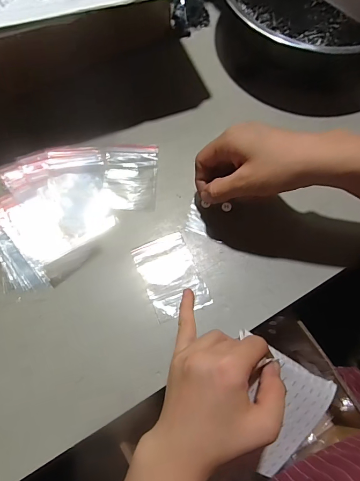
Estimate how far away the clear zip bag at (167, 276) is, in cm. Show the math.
Endpoints: (162, 236), (197, 310)
Actual size ≈ 8.8 cm
Size in the image = √((197 - 162)² + (310 - 236)²) = 82 px
Focal length ≈ 330 px
Depth = focal length × actual size / size in the image = 330 × 8.8 / 82 = 35.4 cm
